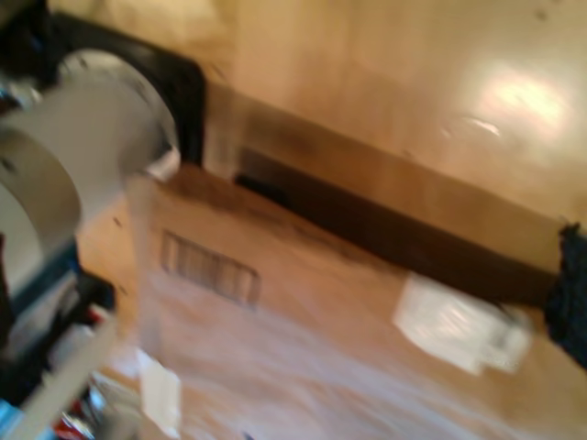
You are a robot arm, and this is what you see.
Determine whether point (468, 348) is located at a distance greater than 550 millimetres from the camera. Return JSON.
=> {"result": false}
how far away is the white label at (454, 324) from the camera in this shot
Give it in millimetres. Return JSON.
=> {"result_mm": 368}
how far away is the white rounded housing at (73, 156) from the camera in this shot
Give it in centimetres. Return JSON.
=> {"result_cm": 38.5}
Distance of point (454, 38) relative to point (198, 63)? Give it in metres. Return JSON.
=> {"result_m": 0.195}
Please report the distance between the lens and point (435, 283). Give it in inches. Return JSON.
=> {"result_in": 14.5}
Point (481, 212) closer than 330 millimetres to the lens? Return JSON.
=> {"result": false}
